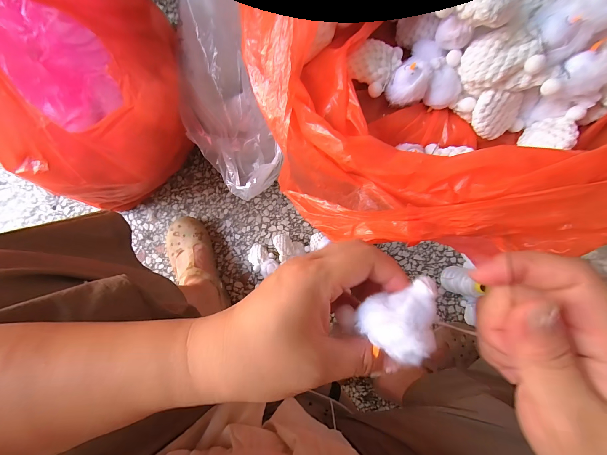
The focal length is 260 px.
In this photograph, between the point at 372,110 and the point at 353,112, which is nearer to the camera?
the point at 353,112

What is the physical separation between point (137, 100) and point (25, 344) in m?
0.301

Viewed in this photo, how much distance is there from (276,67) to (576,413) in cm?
27.0

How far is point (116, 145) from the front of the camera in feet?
1.238

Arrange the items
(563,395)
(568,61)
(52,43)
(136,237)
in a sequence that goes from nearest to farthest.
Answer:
(563,395)
(568,61)
(52,43)
(136,237)

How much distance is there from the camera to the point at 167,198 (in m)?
0.602

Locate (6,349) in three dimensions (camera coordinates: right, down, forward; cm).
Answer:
(-14.3, 5.9, 12.6)

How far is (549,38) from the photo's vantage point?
0.663 ft

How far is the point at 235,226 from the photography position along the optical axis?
0.598 m

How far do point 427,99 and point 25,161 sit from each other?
21.11 inches

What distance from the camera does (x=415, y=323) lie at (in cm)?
12.9

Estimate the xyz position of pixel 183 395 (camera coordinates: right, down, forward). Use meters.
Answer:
(-0.057, 0.080, 0.125)

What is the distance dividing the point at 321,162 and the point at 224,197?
40.9 cm

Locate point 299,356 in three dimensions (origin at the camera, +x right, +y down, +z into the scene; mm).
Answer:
(-2, 62, 124)

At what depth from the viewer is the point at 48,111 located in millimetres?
352

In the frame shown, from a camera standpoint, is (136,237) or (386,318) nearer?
(386,318)

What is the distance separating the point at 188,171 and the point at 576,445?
66.2cm

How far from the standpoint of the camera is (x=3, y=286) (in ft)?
0.632

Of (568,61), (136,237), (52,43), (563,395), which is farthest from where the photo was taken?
(136,237)

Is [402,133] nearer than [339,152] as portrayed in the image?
No

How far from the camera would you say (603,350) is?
10.3 centimetres

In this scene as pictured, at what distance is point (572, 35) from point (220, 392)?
1.116 feet

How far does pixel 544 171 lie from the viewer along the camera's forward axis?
18.7 centimetres
